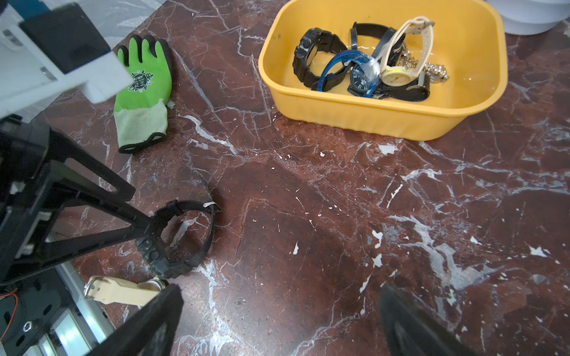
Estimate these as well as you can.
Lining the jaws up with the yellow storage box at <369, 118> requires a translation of 98mm right and 45mm up.
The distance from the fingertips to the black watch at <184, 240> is 187mm.
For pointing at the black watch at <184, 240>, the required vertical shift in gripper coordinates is down.
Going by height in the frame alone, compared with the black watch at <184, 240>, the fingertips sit lower.
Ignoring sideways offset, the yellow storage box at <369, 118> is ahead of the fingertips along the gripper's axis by 164mm.
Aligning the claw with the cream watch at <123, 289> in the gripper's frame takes 158mm left and 96mm down.
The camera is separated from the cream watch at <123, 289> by 203mm.
